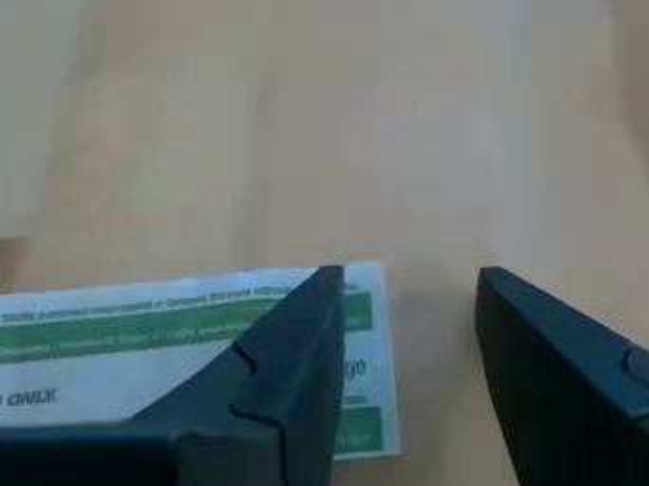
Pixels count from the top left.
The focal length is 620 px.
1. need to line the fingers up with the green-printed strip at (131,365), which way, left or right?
Looks like left.
